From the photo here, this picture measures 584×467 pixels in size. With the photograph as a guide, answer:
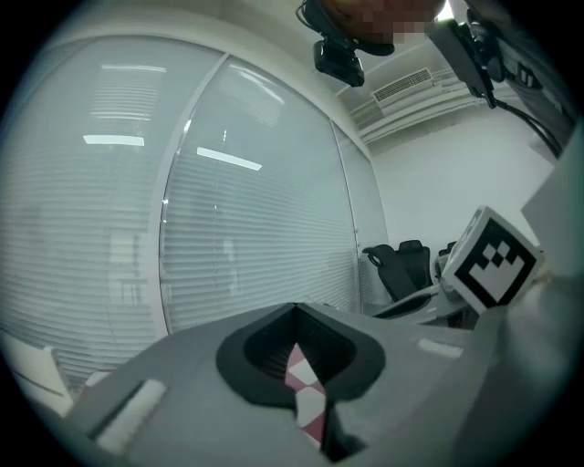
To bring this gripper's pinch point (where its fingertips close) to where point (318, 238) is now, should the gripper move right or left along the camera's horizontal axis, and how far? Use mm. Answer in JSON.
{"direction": "right", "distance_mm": 120}

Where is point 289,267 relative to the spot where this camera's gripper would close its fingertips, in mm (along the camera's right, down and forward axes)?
(-21, 80, 425)

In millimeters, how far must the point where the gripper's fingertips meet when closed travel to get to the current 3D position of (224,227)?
373

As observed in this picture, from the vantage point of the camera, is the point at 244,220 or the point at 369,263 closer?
the point at 244,220

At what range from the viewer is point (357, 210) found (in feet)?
3.402

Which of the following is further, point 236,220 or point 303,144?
point 303,144

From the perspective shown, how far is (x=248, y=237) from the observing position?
447 millimetres

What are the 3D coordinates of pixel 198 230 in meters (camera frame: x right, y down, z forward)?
(-0.272, -0.011, 0.350)

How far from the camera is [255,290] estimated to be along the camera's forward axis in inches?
16.82

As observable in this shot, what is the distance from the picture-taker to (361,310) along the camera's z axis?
2.833ft

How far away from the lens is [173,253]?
298 mm

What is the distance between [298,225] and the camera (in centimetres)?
60.1

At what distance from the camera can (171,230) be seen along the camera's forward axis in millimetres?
301

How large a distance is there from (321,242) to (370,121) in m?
2.284

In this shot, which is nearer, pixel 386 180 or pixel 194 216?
pixel 194 216

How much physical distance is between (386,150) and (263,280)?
2463 millimetres

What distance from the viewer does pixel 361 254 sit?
3.148 feet

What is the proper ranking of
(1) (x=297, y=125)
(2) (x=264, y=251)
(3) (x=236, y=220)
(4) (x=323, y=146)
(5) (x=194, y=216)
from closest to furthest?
(5) (x=194, y=216) → (3) (x=236, y=220) → (2) (x=264, y=251) → (1) (x=297, y=125) → (4) (x=323, y=146)

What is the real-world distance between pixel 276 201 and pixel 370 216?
3.462ft

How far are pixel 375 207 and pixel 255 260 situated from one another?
58.25 inches

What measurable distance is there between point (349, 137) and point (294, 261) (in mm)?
1607

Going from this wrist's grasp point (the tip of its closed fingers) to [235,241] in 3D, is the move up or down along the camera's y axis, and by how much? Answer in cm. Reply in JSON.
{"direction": "up", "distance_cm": 3.1}

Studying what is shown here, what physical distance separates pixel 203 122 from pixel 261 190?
0.354 metres

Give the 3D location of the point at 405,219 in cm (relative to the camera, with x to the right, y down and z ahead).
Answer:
(148.2, -19.6, 151.4)

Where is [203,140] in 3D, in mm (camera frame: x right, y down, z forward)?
(-315, -334, 380)

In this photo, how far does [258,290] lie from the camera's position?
0.435 metres

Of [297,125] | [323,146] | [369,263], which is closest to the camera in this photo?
[297,125]
